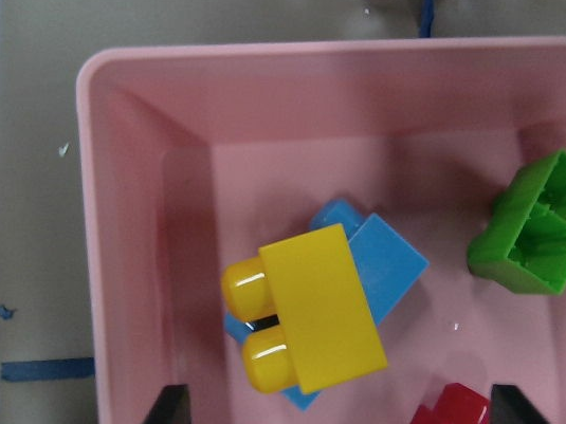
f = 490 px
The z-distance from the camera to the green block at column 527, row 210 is 25.8cm.
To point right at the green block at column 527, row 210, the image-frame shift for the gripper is up.
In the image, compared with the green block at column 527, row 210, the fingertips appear lower.
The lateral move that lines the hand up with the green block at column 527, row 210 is 10.4cm to the right.
